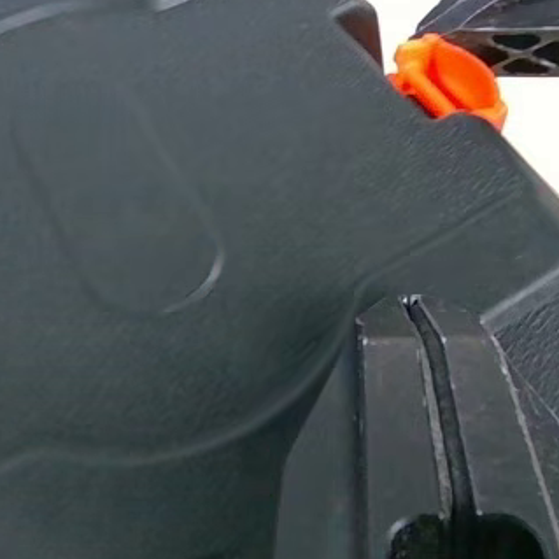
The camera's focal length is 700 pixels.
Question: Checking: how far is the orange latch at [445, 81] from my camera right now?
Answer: Roughly 13.9 cm.

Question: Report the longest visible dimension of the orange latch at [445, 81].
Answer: Roughly 2.7 cm.

